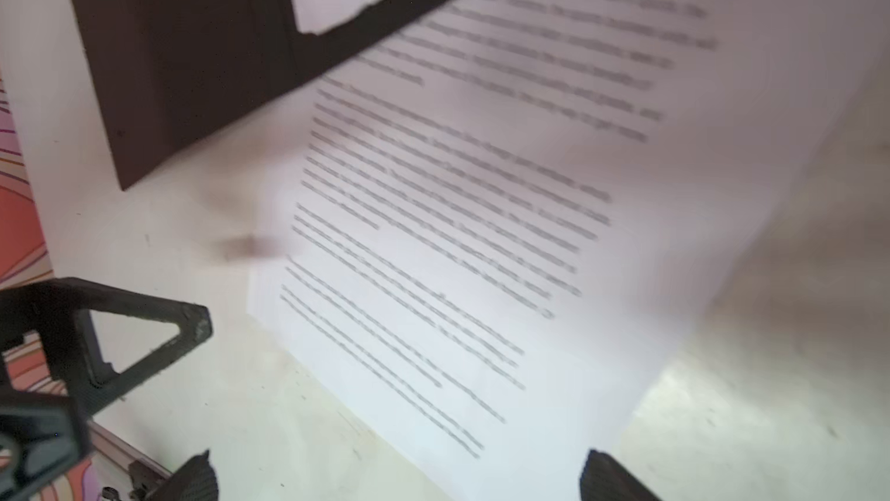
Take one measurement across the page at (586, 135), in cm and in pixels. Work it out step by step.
Physical span ≈ 13.3 cm
Edges: (418, 21), (747, 245)
Apparent span = sqrt((747 - 418)^2 + (245 - 21)^2) = 398 px
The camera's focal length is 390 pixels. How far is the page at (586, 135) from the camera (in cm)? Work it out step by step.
Distance = focal length * physical span / apparent span = 390 * 13.3 / 398 = 13.0 cm
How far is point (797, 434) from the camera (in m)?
0.114
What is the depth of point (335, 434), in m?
0.244
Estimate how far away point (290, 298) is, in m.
0.244
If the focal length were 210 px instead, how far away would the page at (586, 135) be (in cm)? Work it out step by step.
Distance = focal length * physical span / apparent span = 210 * 13.3 / 398 = 7.0 cm
